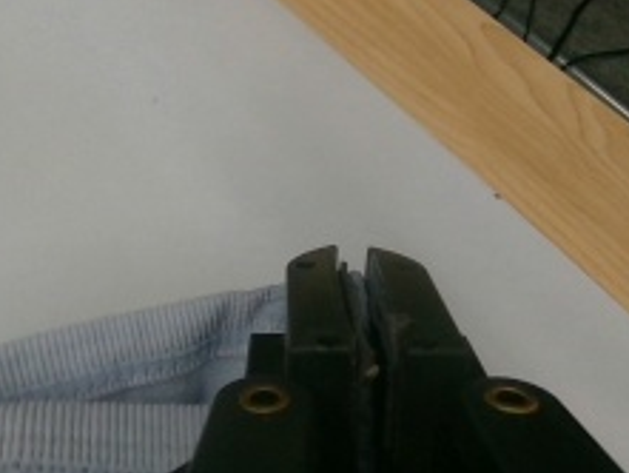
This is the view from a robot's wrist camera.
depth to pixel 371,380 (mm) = 87
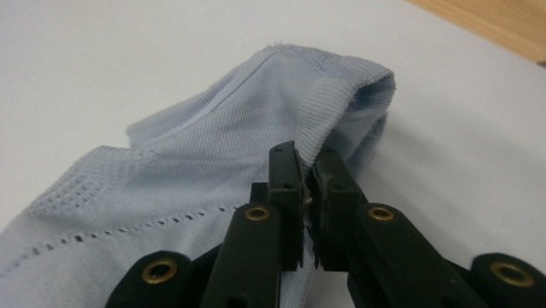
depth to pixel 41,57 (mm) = 216
